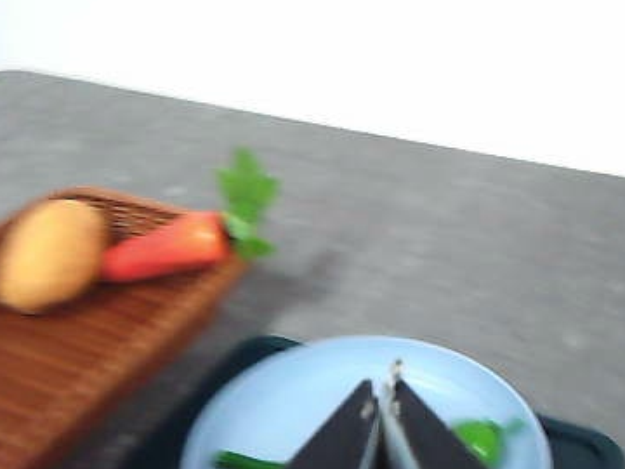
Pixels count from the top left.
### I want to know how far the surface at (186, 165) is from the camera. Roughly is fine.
815 millimeters

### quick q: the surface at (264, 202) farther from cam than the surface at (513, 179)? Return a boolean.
false

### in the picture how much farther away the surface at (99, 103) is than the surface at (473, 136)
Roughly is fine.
166 millimeters

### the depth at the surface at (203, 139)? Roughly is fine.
871 millimeters

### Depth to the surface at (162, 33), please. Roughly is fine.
937 millimeters

